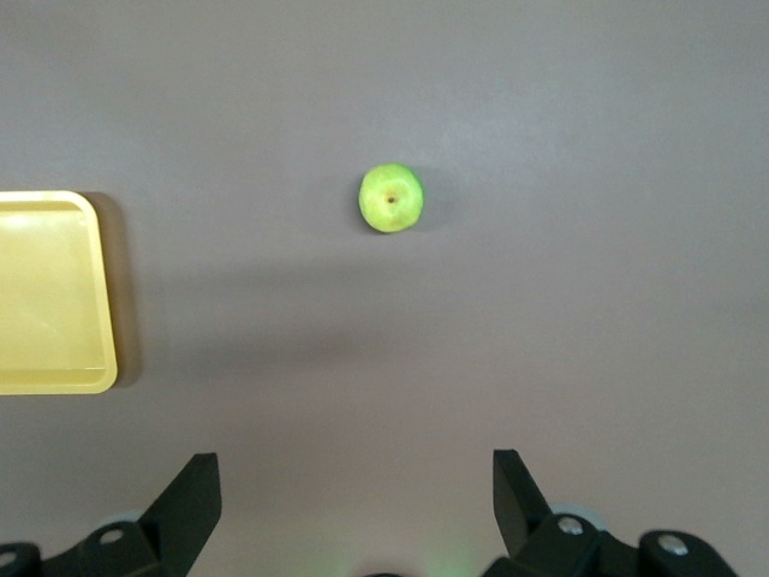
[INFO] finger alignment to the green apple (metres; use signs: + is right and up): 0.018, 0.119
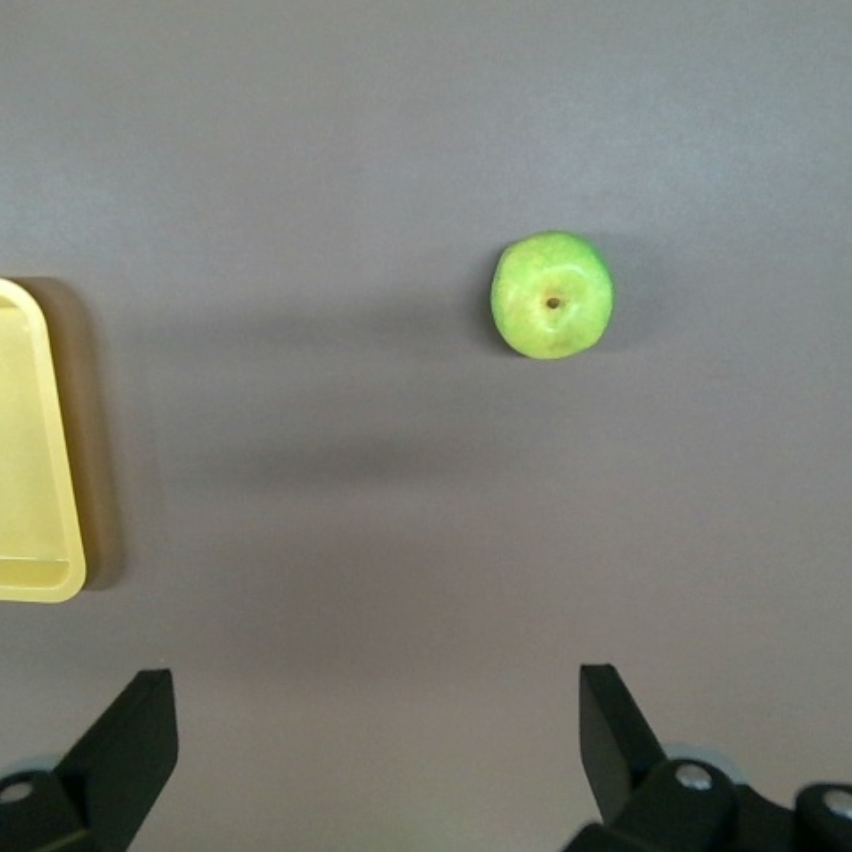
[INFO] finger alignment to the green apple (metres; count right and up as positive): 0.089, 0.111
